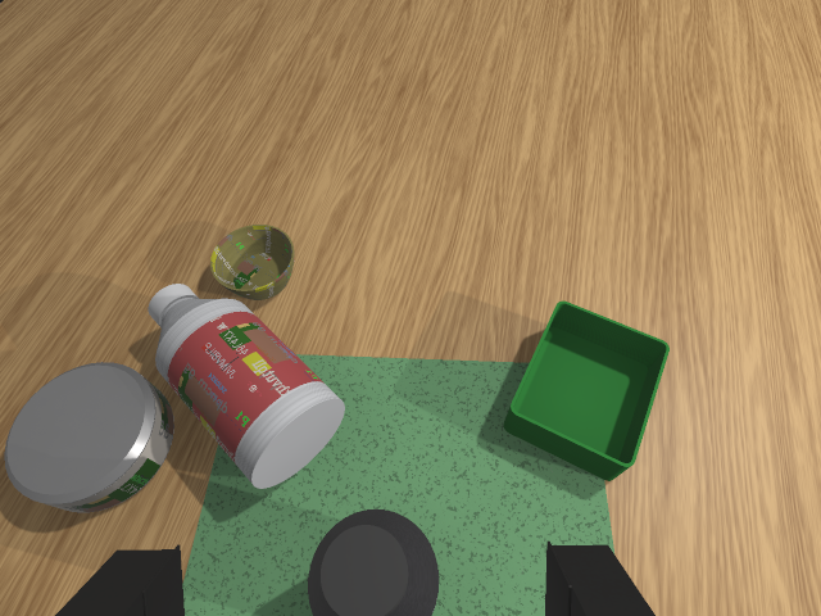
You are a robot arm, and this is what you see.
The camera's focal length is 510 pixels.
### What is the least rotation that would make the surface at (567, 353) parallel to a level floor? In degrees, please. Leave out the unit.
0

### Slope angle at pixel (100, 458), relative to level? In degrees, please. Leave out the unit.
0

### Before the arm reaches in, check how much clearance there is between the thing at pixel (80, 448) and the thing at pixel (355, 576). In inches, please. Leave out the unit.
5.1

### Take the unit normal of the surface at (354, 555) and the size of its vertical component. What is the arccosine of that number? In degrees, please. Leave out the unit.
0

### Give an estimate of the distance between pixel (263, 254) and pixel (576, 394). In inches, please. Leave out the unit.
9.9

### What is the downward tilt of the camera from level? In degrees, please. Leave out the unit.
59

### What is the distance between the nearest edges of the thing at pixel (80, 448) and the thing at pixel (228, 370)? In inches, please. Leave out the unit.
0.4

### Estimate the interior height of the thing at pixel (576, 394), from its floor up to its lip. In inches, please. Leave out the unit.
1.2

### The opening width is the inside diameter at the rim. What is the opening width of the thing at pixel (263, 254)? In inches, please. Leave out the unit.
2.3

